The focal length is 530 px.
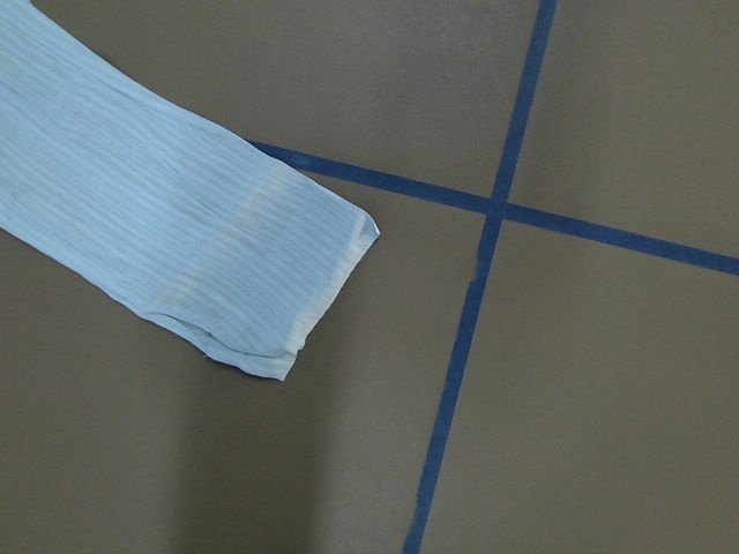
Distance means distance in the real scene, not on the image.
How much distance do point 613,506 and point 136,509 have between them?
0.955ft

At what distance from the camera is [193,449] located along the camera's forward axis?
328 mm

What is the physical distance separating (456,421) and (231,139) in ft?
0.723

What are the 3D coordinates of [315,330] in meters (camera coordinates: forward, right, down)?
(0.327, -0.034, 0.034)

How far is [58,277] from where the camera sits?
1.082ft

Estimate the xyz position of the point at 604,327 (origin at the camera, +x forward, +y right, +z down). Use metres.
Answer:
(0.323, 0.141, 0.031)

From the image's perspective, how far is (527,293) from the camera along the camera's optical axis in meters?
0.323

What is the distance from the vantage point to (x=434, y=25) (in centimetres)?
32.3

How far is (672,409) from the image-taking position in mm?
322

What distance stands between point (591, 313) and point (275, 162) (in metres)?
0.212

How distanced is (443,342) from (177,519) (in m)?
0.197

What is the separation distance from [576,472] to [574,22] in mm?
272

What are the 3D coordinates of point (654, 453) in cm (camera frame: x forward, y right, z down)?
(32.2, 17.1, 10.8)

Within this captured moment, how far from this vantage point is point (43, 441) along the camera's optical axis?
32.9 cm

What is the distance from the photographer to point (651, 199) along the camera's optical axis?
32.2cm

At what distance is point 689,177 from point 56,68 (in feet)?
1.285

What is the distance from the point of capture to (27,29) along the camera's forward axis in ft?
1.074

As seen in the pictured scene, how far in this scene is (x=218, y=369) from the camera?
328 millimetres
